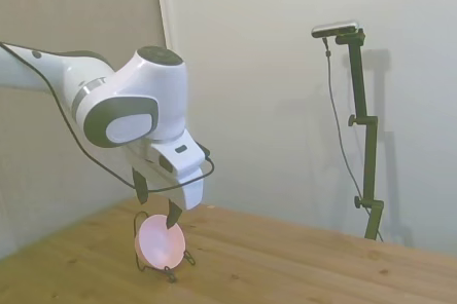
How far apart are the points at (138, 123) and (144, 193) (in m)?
0.27
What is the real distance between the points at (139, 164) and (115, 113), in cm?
21.1
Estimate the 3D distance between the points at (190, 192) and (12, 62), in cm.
32.7
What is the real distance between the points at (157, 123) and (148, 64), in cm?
9.5
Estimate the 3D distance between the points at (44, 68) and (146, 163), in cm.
23.7
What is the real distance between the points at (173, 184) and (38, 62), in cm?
28.3
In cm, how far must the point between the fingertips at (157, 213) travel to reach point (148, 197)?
4.1
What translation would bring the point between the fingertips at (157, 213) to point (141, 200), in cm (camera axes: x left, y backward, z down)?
3.4, -0.8, -2.4
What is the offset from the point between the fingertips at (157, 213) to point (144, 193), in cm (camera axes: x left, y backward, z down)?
2.7, -0.2, -3.9
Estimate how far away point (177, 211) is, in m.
0.75
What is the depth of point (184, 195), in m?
0.67
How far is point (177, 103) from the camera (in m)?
0.62
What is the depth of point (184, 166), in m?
0.64
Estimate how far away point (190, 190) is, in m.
0.67
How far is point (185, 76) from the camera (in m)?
0.61
